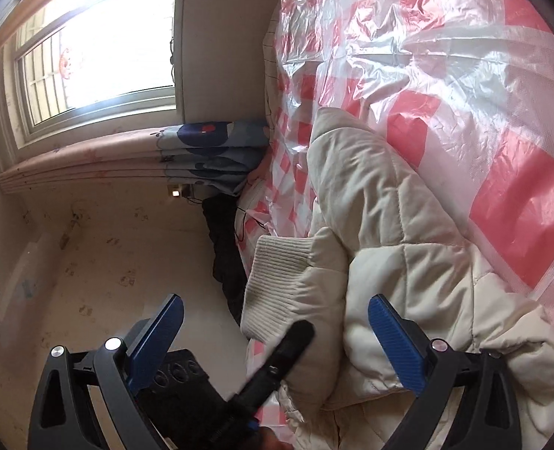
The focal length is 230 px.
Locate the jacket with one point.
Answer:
[405, 249]

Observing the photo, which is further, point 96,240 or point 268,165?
point 96,240

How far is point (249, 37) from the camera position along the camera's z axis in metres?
0.622

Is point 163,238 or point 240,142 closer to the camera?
point 240,142

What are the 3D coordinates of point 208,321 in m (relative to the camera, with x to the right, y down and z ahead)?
(-0.331, 0.465, 1.009)

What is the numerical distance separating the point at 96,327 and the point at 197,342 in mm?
588

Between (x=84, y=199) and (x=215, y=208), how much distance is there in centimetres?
98.4

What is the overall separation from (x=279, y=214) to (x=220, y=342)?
0.689 metres

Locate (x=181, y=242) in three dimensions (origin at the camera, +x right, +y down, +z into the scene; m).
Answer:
(-0.587, 0.103, 1.322)

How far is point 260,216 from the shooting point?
0.768m

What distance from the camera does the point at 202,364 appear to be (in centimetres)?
85.2

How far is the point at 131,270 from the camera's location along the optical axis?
1123mm

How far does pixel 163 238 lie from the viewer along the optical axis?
1324 millimetres

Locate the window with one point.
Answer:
(100,48)

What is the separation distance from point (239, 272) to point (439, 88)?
875 millimetres

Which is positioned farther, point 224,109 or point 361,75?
point 224,109

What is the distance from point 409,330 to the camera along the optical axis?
0.073 meters

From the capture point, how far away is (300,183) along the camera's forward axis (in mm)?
549

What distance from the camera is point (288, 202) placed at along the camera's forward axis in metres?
0.622
